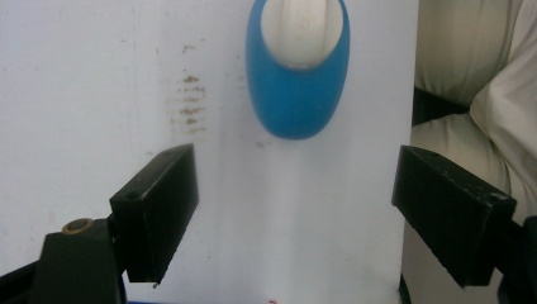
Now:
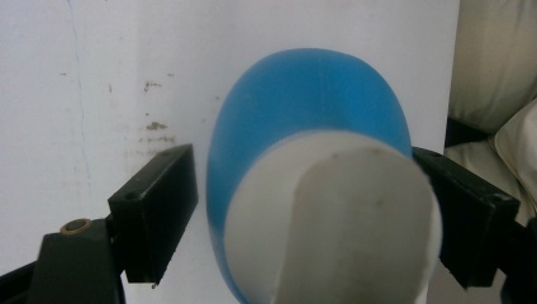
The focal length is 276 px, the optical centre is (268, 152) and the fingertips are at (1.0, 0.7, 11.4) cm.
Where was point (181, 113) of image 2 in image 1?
[210, 69]
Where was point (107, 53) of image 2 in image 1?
[155, 25]
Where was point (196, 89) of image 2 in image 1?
[222, 50]
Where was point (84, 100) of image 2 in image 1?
[137, 60]
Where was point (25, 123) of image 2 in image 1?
[92, 78]
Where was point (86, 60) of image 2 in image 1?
[140, 30]
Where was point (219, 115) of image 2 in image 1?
[239, 70]
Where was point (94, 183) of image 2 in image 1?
[143, 124]
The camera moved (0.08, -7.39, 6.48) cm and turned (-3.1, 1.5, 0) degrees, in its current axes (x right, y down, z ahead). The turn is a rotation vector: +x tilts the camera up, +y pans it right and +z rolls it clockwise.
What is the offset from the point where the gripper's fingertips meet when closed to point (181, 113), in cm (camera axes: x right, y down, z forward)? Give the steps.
Same point in image 1: (210, 69)
Lens distortion: small
With the camera's turn undone = (210, 69) rotated by (3.1, -1.5, 0) degrees = (201, 52)
Disparity in y = 52 − 113 = -61 px
Pixels from centre = 52 − 152 = -100 px
Depth = (focal length × move down − pixels from centre × move ahead) ÷ disparity = (276 × (-7.39) − (-100) × 6.48) ÷ (-61) = (-2039.64 − (-648)) ÷ (-61) = -1391.64 ÷ (-61) = 22.8 cm
Right of the camera = (x − centre x) × depth ÷ focal length = (181 − 268) × 22.8 ÷ 276 = -7.2 cm
Down from the camera = (y − centre y) × depth ÷ focal length = (113 − 152) × 22.8 ÷ 276 = -3.2 cm
From the fingertips = (right, down, depth) − fingertips = (-7.2, -3.2, 22.8) − (1.0, 0.7, 11.4) = (-8.2, -3.9, 11.4) cm
Between the fingers? no
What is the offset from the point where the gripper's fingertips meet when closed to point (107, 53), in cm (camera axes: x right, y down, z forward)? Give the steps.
Same point in image 1: (155, 25)
Lens distortion: small
With the camera's turn undone = (155, 25) rotated by (3.1, -1.5, 0) degrees = (143, 5)
Disparity in y = 5 − 53 = -48 px
Pixels from centre = 5 − 152 = -147 px
Depth = (focal length × move down − pixels from centre × move ahead) ÷ disparity = (276 × (-7.39) − (-147) × 6.48) ÷ (-48) = (-2039.64 − (-952.56)) ÷ (-48) = -1087.08 ÷ (-48) = 22.6 cm
Right of the camera ≈ -13.4 cm
Down from the camera ≈ -8.2 cm
From the fingertips = (right, down, depth) − fingertips = (-13.4, -8.2, 22.6) − (1.0, 0.7, 11.4) = (-14.4, -8.9, 11.2) cm
Between the fingers? no
